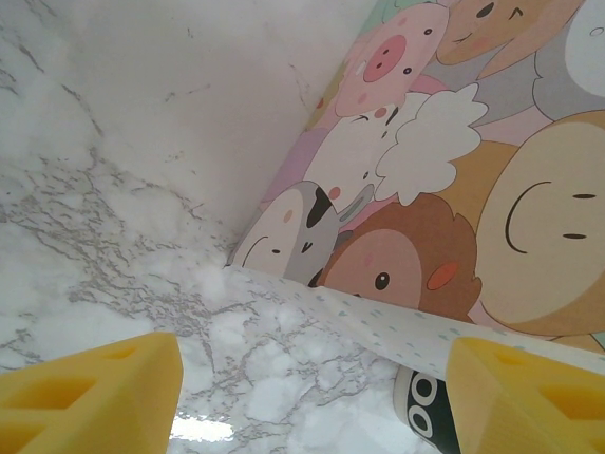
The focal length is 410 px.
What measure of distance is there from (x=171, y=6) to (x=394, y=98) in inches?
3.72

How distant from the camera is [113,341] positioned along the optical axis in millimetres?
157

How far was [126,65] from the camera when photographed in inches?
6.01

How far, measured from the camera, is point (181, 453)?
177 millimetres

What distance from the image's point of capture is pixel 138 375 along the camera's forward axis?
7.5 cm

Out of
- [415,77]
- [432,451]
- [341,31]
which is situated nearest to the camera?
[415,77]

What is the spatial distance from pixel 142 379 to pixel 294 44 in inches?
6.71

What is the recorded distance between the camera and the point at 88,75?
5.72 inches

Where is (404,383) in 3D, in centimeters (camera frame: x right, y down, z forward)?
(6.6, 10.1, 26.1)

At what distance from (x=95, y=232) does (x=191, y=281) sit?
1.69 inches

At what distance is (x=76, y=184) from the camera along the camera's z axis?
146 millimetres

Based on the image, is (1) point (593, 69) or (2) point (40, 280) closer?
(1) point (593, 69)

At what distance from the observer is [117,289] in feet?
0.513

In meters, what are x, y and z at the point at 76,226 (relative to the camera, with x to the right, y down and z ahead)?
(-0.080, 0.000, 0.146)

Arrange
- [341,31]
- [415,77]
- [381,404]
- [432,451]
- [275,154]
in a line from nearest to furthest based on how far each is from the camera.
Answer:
[415,77]
[275,154]
[341,31]
[381,404]
[432,451]

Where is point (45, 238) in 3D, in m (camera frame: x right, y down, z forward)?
(-0.087, 0.004, 0.141)

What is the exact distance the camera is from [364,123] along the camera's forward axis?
0.551ft

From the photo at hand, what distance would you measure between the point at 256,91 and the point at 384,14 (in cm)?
8.5

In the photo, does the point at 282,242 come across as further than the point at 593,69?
Yes

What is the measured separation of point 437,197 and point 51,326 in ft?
0.447

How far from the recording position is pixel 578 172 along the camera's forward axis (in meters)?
0.094

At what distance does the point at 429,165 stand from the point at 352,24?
0.129 m
